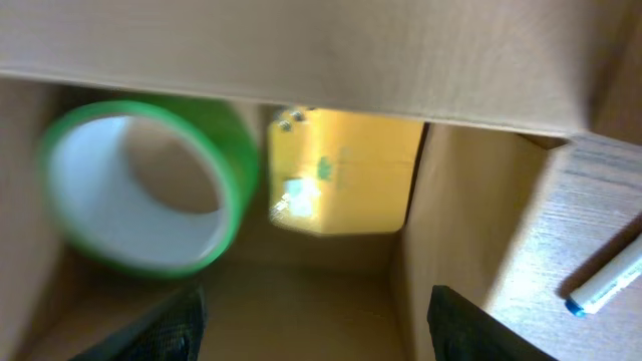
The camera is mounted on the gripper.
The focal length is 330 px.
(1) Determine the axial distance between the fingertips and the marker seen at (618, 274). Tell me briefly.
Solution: The marker seen at (618, 274) is 10.4 centimeters ahead.
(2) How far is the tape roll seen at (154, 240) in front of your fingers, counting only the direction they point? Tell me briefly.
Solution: That'd be 7.7 centimeters.
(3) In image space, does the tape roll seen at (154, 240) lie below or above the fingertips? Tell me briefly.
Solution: The tape roll seen at (154, 240) appears above the fingertips in the photo.
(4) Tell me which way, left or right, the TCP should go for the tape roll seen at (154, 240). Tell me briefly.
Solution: From what I can see, left.
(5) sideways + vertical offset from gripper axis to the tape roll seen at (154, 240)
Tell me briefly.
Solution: You'd move 9.1 centimeters to the left and 3.4 centimeters down.
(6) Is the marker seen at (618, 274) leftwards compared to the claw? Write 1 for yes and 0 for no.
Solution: 0
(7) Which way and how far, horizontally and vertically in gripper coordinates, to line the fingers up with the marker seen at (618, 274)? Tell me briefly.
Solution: You'd move 20.5 centimeters to the right and 8.0 centimeters down.
